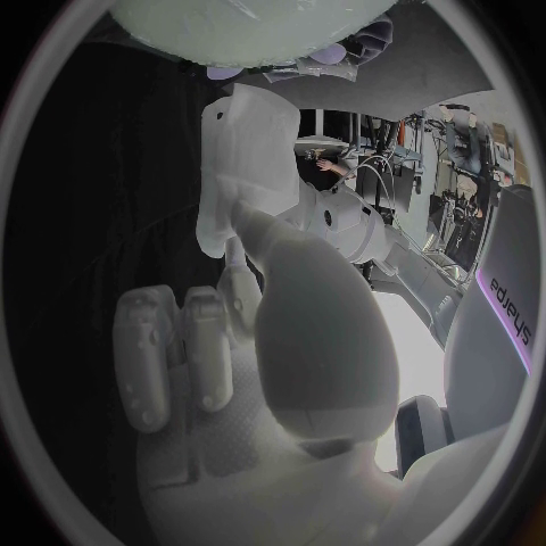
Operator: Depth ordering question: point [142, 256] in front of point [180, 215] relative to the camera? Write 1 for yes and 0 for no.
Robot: 1
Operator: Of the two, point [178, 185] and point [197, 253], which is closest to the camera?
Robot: Point [178, 185] is closer to the camera.
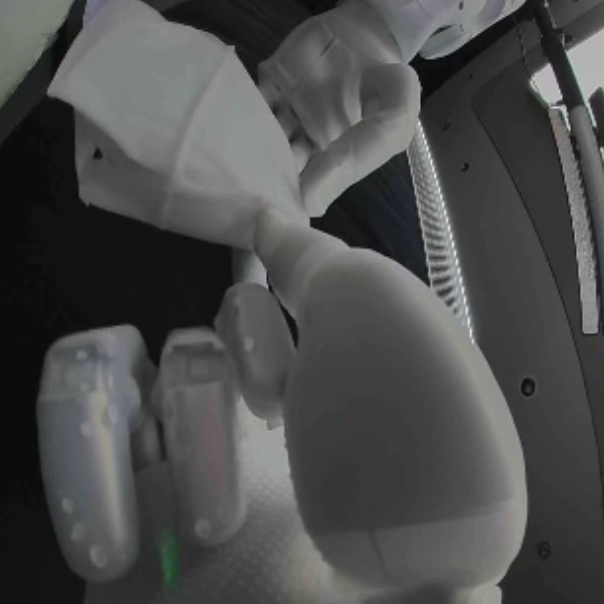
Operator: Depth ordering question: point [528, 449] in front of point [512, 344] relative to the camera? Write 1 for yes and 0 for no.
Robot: 1
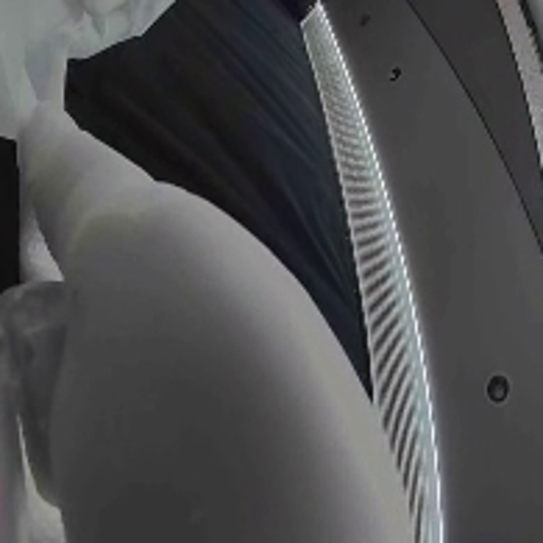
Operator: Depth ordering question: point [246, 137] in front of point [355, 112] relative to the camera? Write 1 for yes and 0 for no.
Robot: 1
